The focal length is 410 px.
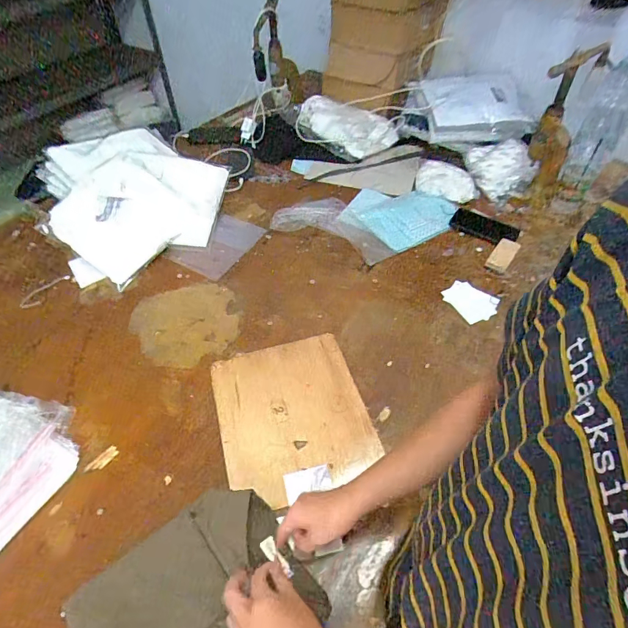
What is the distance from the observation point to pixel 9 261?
89.9 cm

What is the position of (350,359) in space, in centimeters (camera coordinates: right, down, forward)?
(7.0, 8.6, 77.4)

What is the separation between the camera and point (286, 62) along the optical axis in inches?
44.18

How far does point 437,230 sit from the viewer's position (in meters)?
1.013

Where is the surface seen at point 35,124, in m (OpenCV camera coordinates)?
(-1.141, -0.778, 1.653)

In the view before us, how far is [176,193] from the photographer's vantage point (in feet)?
3.186

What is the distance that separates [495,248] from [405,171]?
0.394m

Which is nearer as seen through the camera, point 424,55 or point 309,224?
point 309,224

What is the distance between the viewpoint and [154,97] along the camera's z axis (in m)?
1.810

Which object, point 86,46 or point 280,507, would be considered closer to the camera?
point 280,507

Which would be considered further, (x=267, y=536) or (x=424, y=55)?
(x=424, y=55)

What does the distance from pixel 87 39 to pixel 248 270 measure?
1.320 meters

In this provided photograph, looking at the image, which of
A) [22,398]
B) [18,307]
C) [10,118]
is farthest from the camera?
[10,118]

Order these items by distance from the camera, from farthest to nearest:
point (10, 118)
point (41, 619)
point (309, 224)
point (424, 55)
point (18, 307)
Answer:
point (10, 118), point (424, 55), point (309, 224), point (18, 307), point (41, 619)

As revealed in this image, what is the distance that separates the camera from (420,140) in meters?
1.205

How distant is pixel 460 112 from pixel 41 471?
51.64 inches

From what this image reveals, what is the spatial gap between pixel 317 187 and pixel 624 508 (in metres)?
1.055

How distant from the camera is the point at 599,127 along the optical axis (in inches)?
39.42

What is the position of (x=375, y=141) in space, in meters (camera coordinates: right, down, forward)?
(0.190, -0.533, 1.250)

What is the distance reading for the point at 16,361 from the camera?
76.0cm

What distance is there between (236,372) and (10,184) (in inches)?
64.47

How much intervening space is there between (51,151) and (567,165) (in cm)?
127.1

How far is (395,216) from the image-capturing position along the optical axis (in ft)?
3.362
